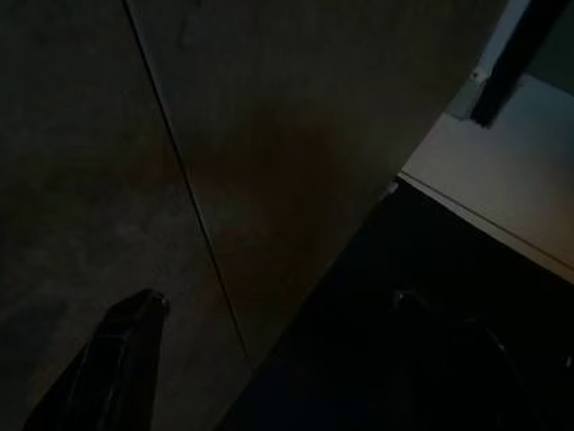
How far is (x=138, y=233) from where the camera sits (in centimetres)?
24.2

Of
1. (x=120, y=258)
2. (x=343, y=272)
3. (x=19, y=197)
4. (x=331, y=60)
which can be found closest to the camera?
(x=19, y=197)

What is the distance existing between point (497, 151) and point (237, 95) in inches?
30.04

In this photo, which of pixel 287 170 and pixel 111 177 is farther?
pixel 287 170

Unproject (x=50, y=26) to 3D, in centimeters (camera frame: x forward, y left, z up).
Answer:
(14.4, 6.4, 5.1)

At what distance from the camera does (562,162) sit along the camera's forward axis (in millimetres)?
917

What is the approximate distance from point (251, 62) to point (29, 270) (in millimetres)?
131

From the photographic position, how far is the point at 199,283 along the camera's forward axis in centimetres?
34.3

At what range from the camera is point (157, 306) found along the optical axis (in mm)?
121

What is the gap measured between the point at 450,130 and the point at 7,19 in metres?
0.878

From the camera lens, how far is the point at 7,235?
166mm

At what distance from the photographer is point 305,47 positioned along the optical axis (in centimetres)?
28.7

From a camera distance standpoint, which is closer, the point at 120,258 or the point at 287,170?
the point at 120,258

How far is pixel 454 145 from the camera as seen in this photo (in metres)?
0.926

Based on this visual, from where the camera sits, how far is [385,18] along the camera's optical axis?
0.371 meters

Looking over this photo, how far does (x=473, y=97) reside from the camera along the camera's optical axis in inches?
35.49

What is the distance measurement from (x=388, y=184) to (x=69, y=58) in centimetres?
68.0

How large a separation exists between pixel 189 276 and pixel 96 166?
0.143 metres

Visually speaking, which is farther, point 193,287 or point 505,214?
point 505,214

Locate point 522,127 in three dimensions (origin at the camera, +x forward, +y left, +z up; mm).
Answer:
(942, -383, 143)

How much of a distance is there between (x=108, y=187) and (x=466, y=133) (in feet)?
2.708

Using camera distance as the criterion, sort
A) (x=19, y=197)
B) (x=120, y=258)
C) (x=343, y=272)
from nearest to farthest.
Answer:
(x=19, y=197) < (x=120, y=258) < (x=343, y=272)

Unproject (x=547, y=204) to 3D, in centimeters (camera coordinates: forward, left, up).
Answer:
(88.8, -40.3, 1.6)
